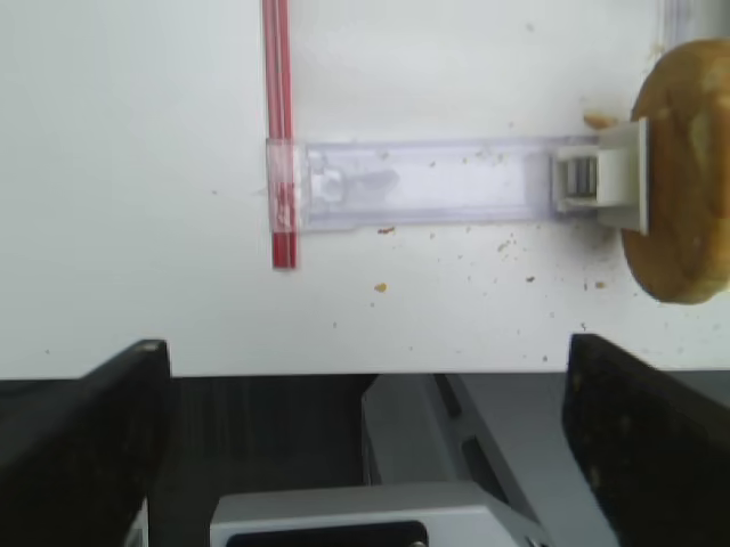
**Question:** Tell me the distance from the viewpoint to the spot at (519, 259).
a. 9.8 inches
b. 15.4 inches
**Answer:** a.

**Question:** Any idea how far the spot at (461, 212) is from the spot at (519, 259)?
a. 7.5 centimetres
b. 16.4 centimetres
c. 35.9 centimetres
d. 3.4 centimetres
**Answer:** d.

